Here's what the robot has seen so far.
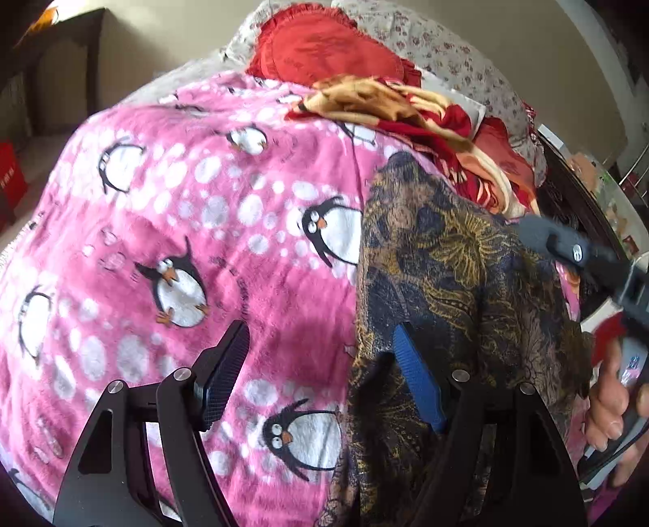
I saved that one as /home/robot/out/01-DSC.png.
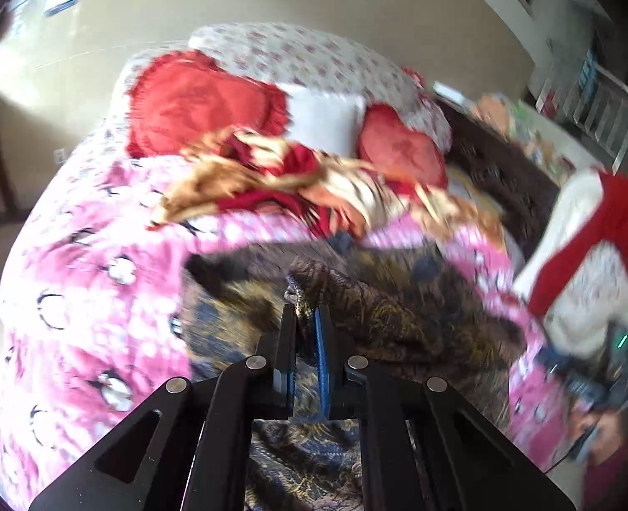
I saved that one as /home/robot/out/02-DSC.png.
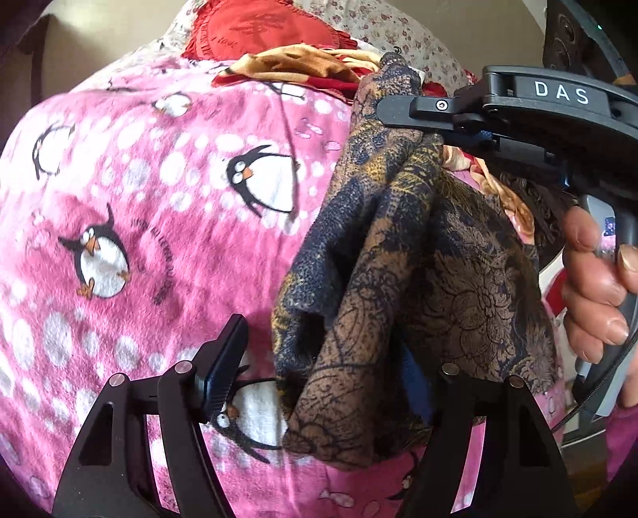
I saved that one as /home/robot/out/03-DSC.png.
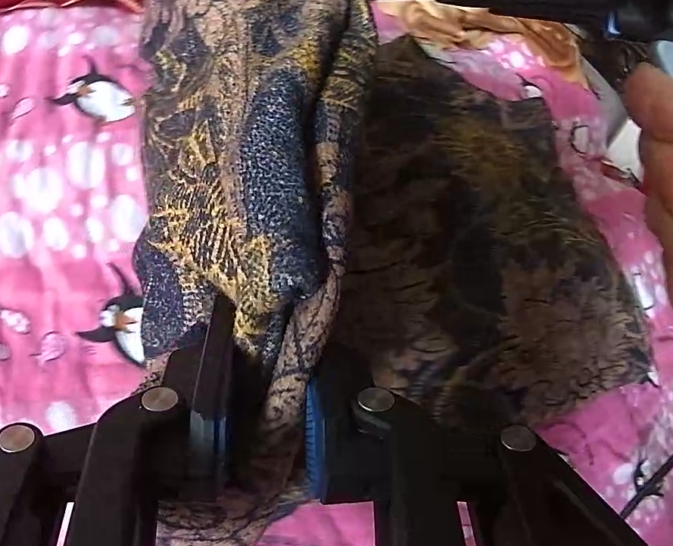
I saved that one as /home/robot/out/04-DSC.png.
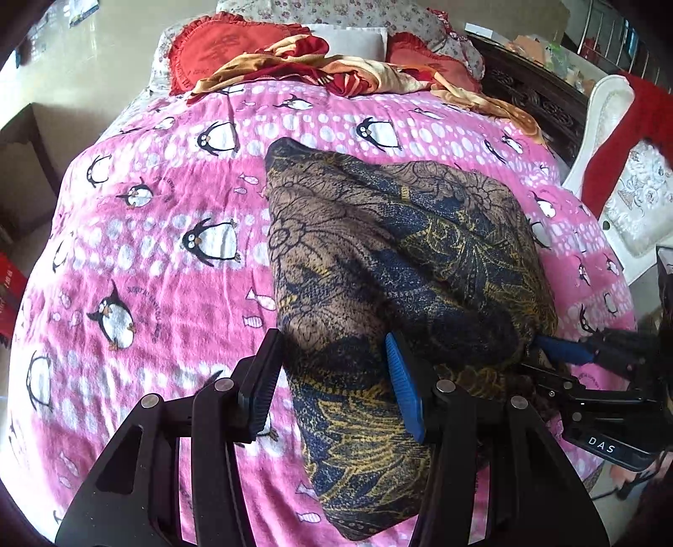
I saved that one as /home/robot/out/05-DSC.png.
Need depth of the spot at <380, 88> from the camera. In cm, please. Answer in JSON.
{"value_cm": 33}
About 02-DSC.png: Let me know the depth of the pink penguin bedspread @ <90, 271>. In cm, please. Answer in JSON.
{"value_cm": 21}
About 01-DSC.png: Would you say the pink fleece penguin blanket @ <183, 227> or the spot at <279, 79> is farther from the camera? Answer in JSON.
{"value": "spot at <279, 79>"}
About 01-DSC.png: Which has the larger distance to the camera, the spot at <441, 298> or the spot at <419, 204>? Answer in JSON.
{"value": "spot at <419, 204>"}
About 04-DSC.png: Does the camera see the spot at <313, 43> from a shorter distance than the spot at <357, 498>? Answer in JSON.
{"value": false}
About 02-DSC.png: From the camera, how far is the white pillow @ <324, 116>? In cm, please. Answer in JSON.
{"value_cm": 66}
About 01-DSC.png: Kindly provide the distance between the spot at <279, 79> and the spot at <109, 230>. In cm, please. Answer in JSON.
{"value_cm": 50}
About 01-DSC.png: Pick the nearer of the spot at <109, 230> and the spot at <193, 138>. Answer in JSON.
{"value": "spot at <109, 230>"}
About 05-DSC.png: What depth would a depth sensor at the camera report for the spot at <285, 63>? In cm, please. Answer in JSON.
{"value_cm": 29}
